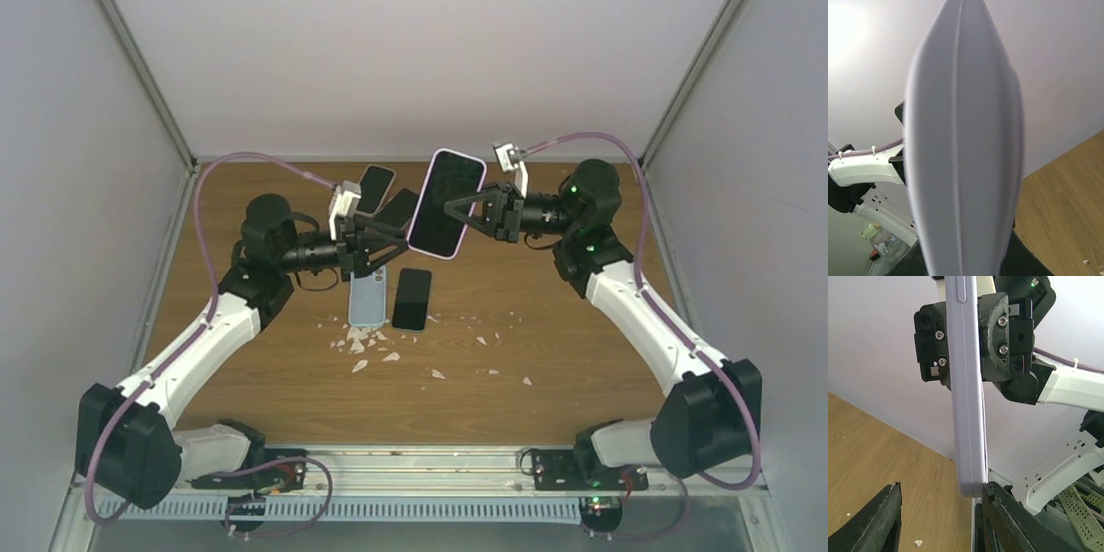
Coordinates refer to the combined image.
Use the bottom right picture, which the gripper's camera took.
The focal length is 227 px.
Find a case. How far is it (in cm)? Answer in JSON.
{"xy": [966, 420], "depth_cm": 8.6}
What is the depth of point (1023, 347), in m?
0.197
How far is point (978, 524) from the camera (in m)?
0.564
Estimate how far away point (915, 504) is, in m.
0.526
